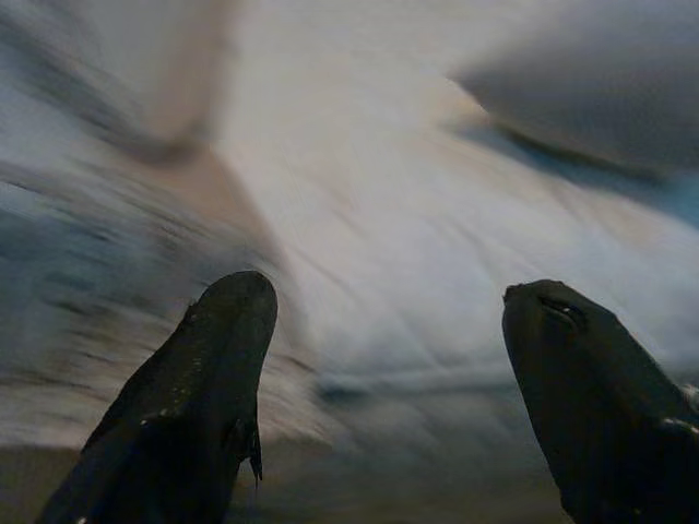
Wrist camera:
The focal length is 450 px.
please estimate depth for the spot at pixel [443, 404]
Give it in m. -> 0.376 m from the camera.
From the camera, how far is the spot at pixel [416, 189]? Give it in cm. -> Estimated at 42.5 cm.
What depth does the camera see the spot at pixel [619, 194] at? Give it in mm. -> Approximately 418 mm.
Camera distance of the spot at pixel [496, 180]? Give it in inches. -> Somewhere near 17.0 in.
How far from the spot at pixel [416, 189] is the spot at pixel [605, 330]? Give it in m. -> About 0.362 m apart.
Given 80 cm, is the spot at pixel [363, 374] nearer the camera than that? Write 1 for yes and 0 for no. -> 1
